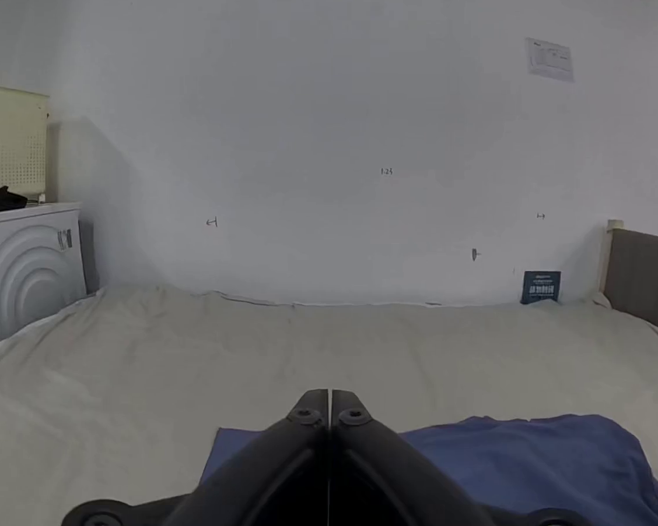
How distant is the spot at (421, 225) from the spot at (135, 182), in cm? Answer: Between the spot at (135, 182) and the spot at (421, 225), the distance is 115.9 cm.
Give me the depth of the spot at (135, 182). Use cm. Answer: The range from the camera to the spot at (135, 182) is 121.0 cm.
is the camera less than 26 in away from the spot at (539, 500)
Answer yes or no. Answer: yes
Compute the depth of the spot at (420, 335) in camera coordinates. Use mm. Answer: In this image, the depth of the spot at (420, 335) is roughly 877 mm.
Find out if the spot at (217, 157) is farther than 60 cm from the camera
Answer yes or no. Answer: yes
